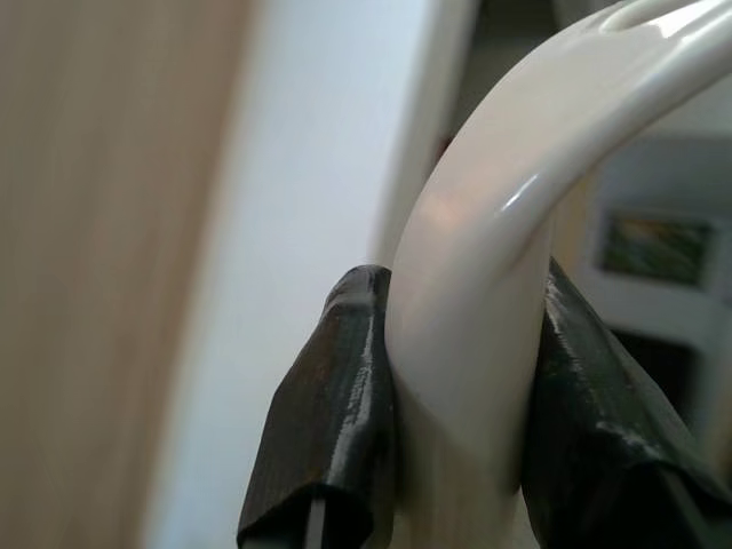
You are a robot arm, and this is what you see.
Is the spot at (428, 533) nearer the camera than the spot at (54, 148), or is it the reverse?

The spot at (428, 533)

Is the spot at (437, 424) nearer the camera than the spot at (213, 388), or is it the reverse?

The spot at (437, 424)

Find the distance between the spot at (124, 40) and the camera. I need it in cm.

About 84.0 centimeters

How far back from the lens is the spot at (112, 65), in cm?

About 83.6 centimeters

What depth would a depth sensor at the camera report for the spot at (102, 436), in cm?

About 93.9 centimeters

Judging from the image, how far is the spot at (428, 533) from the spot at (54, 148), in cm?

About 95.9 centimeters

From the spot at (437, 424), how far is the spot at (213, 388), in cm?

About 89.2 centimeters

